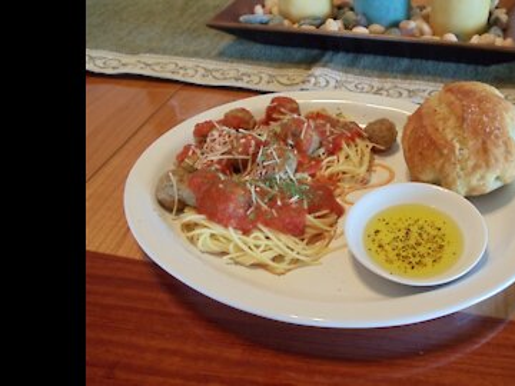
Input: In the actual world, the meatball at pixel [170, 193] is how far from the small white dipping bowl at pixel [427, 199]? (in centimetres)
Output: roughly 18.9 centimetres
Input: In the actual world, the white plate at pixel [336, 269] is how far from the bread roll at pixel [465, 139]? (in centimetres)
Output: roughly 13.3 centimetres
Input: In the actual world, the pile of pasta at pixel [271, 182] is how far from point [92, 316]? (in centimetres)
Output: roughly 16.1 centimetres
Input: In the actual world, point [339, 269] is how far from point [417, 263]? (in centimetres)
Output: roughly 5.4 centimetres
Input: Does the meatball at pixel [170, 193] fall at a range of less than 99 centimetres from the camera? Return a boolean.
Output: true
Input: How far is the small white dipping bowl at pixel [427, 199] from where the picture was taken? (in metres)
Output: roughly 0.566 metres
